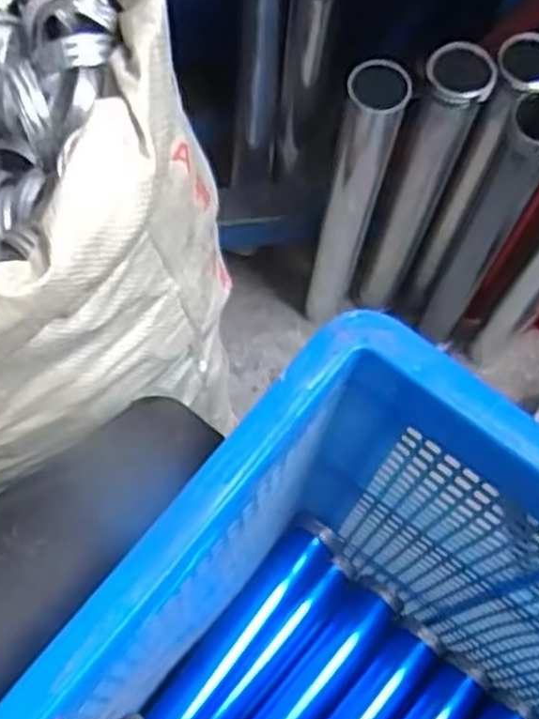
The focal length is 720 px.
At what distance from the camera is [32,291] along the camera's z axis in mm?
375

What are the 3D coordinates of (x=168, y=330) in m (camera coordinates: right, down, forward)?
(-0.072, -0.015, 0.521)

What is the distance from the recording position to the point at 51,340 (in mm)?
431

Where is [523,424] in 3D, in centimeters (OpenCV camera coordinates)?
(13.9, 4.1, 41.0)

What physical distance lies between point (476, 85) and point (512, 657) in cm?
49.6

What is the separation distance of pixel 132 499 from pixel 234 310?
59.8 cm

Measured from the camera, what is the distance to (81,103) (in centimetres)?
46.1

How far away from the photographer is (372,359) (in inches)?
16.76

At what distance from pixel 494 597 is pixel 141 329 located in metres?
0.35

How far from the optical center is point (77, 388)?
48.5cm

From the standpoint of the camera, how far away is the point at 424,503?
0.51 meters

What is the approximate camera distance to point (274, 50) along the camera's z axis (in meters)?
0.89

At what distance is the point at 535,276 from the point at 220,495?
0.57 m

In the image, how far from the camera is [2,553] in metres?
0.39

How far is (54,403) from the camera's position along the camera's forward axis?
18.98 inches

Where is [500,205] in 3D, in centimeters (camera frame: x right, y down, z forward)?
(22.5, -13.9, 78.7)
